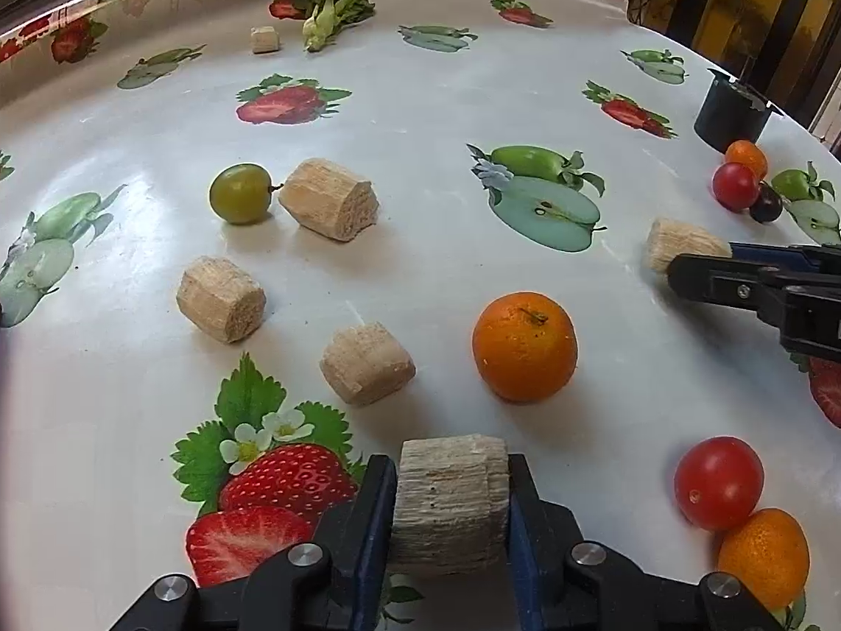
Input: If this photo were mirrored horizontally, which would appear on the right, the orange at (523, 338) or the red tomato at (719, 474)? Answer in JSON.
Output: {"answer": "the orange"}
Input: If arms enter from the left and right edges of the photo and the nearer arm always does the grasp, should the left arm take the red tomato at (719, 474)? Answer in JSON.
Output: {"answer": "no"}
